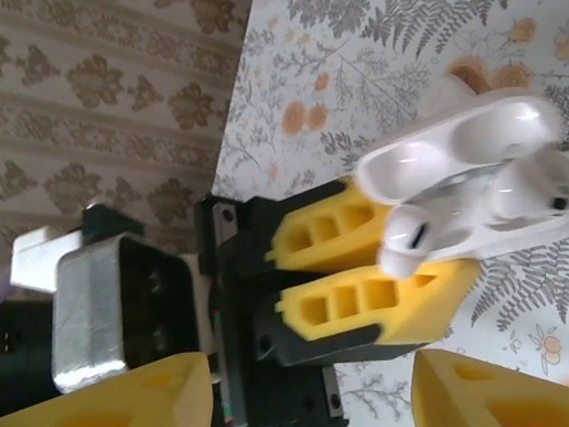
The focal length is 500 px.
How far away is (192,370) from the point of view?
3.32 inches

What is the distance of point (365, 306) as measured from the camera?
0.16m

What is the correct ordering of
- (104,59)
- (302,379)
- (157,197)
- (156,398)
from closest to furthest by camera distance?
(156,398)
(302,379)
(104,59)
(157,197)

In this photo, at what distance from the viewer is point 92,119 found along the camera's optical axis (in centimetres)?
65.1

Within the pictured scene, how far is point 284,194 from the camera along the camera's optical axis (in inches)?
22.26

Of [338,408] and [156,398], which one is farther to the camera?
[338,408]

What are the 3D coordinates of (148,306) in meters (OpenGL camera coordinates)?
(-0.041, -0.028, -0.155)

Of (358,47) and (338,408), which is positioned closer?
(338,408)

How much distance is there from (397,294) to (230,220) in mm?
92

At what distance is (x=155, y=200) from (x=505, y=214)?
64.9cm

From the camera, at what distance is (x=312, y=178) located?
20.89 inches

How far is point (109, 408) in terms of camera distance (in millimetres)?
74

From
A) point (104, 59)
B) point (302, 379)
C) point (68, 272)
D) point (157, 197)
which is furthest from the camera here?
point (157, 197)

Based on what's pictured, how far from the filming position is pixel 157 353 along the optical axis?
0.15m

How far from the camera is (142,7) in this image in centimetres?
65.1

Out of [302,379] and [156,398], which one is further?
[302,379]

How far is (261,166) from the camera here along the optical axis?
0.60m

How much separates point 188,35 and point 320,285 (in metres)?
0.61

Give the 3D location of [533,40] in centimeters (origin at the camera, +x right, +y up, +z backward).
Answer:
(18.4, 12.7, -35.1)

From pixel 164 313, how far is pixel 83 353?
2.7cm

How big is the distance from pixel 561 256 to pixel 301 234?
0.747 feet

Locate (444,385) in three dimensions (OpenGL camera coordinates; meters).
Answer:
(0.024, -0.026, -0.076)

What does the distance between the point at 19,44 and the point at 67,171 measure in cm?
16.2
